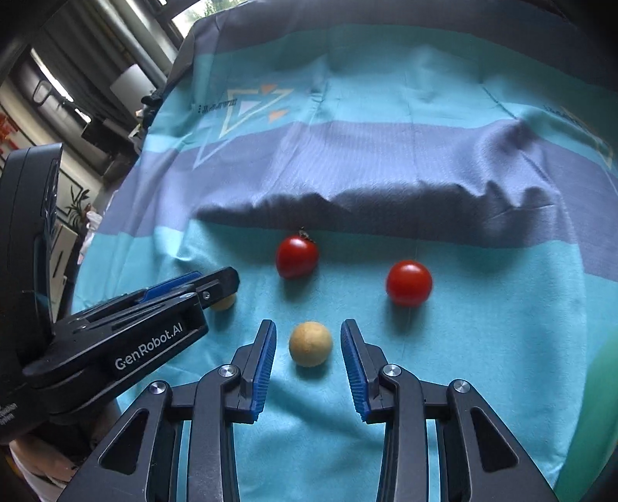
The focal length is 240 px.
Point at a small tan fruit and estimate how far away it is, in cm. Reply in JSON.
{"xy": [309, 340], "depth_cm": 12.6}
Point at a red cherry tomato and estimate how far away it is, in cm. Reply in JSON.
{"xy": [408, 281], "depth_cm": 12.3}
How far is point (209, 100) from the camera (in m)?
0.345
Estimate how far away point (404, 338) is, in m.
0.129
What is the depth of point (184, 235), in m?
0.188
